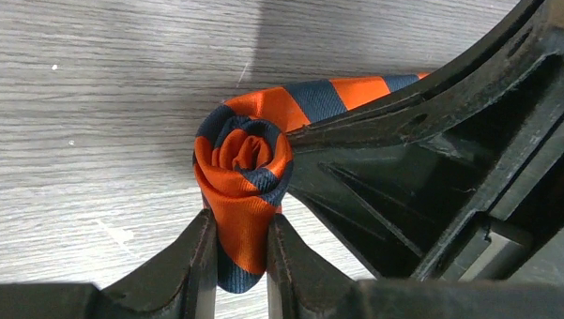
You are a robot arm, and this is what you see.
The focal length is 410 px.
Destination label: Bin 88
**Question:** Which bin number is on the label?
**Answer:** The label says bin 88.

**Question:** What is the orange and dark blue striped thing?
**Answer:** A rolled-up strip of fabric.

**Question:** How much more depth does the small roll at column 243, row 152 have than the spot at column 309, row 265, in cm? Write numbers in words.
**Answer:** four centimetres

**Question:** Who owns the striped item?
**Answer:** Can't tell from the photo.

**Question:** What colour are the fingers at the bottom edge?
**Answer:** Black.

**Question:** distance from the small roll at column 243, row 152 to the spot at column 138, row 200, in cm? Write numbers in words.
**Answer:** seven centimetres

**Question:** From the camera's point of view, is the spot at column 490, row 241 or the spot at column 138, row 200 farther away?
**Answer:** the spot at column 138, row 200

